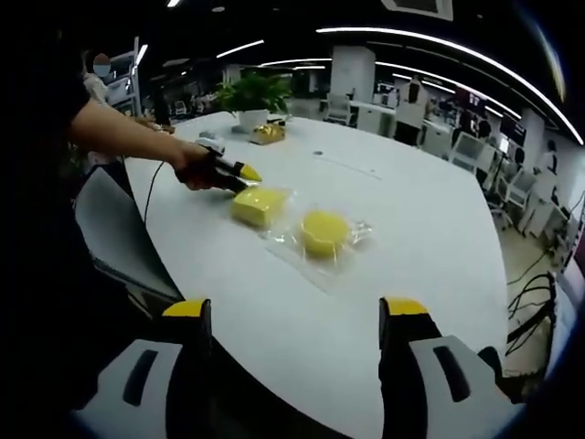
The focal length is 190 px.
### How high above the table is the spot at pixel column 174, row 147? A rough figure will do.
15 centimeters

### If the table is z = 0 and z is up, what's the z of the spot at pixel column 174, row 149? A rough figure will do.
14 centimeters

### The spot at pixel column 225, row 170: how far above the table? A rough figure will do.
8 centimeters

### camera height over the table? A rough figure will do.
24 centimeters

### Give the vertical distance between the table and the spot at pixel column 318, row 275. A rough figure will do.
0 centimeters

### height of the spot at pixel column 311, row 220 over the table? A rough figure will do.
4 centimeters

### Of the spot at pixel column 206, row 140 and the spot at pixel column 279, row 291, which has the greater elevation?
the spot at pixel column 206, row 140

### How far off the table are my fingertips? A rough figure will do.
12 centimeters

